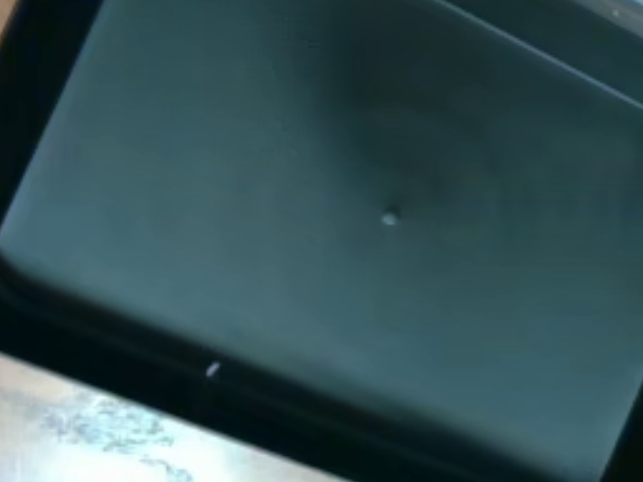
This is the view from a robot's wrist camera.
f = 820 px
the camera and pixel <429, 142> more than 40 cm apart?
No
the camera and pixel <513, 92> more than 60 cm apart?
No
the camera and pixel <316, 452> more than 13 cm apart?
Yes
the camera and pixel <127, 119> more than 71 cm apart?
No
